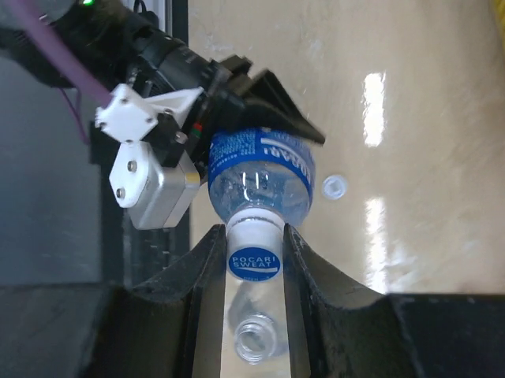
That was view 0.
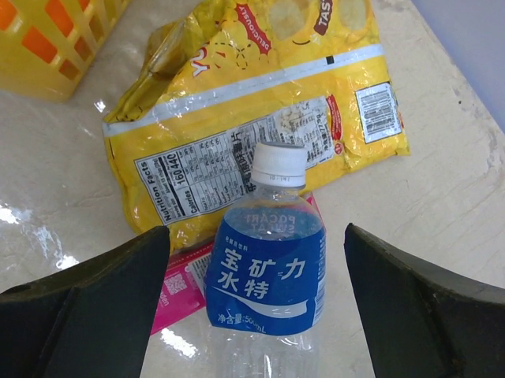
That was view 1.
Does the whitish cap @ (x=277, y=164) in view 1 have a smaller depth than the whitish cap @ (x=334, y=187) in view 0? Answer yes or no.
Yes.
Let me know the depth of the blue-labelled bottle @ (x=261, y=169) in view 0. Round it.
Around 17 cm.
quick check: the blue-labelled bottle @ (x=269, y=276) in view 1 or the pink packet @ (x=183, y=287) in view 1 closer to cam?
The blue-labelled bottle.
